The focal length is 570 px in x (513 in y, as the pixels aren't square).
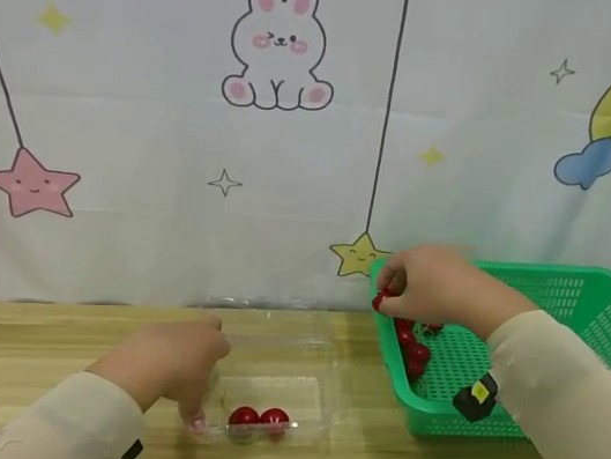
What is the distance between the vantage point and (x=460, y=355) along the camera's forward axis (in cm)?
73.2

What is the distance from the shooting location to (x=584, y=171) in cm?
68.2

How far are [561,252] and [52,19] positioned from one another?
0.674 metres

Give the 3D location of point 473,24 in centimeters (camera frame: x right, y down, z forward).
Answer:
(16.3, -22.0, 56.3)

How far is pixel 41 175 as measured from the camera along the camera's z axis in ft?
2.111

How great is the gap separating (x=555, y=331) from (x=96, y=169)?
1.672 feet

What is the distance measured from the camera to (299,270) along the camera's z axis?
77.5 cm

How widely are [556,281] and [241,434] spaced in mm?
469

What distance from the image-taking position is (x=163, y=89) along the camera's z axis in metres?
0.607

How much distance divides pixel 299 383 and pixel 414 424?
5.69 inches

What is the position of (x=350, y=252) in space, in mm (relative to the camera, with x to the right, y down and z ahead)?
(61, 35, 757)

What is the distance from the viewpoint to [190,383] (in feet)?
1.614

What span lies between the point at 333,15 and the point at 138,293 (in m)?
0.462

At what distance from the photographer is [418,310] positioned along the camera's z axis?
0.541 metres

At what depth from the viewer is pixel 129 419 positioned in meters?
0.423

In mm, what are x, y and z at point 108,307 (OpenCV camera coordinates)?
(-272, 119, 774)

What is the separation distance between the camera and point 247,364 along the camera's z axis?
2.288 ft
